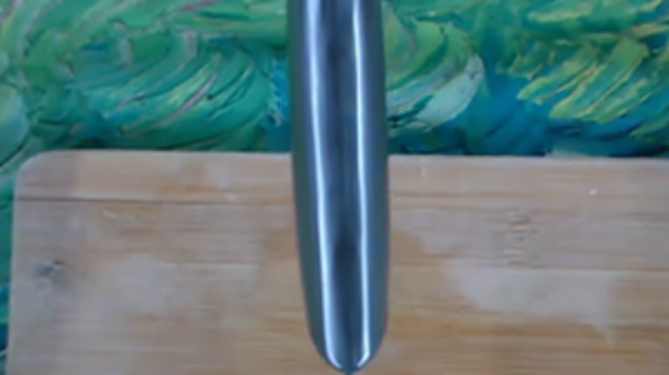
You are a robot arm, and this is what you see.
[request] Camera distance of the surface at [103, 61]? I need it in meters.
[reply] ~0.376 m
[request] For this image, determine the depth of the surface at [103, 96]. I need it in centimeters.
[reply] ~37.1 cm
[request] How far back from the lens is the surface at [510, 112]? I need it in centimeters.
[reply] ~36.4 cm
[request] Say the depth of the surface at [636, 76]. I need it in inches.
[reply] ~14.3 in
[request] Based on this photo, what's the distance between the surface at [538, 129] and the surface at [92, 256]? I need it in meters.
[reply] ~0.143 m
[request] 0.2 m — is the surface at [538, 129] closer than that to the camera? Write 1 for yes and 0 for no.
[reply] 0
